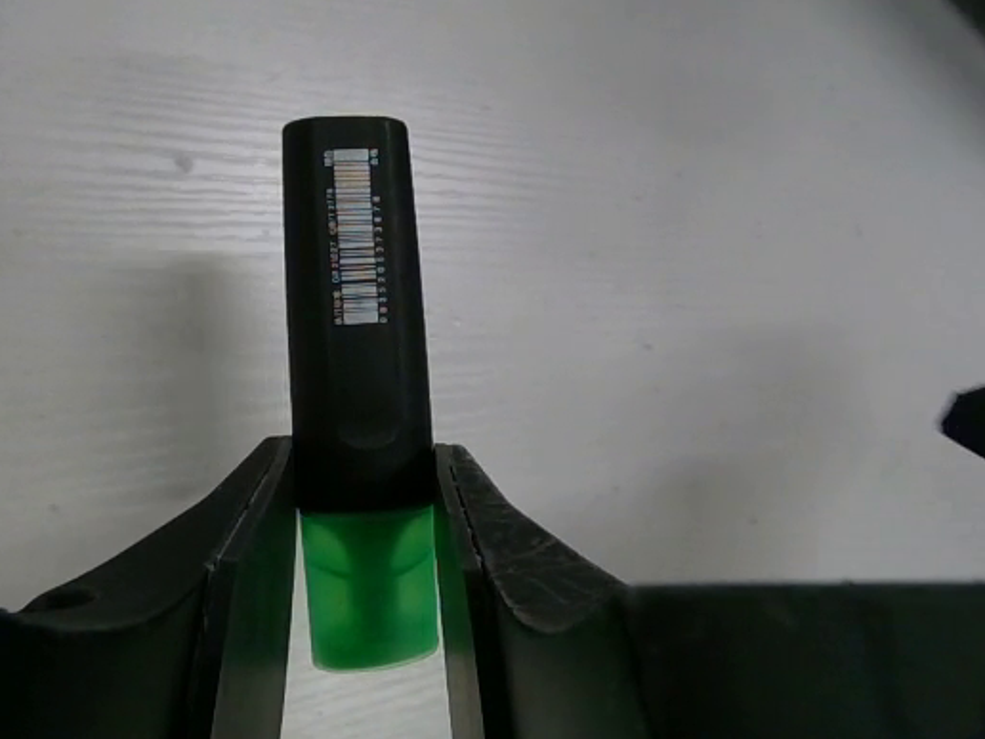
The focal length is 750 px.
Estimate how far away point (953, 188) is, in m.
0.336
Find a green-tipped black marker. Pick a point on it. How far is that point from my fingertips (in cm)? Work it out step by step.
Where the fingertips would meet: pixel (367, 457), depth ≈ 14.9 cm
Green-tipped black marker: pixel (359, 375), depth ≈ 13.7 cm
Ahead = object depth − fingertip depth = 13.7 − 14.9 = -1.2 cm
Right of the fingertips ≈ -0.1 cm
Down from the fingertips ≈ -1.6 cm
Distance = √(ahead² + right² + down²) = √((-1.2)² + (-0.1)² + (-1.6)²) = 2.0 cm
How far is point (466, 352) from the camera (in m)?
0.229
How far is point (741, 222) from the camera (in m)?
0.279
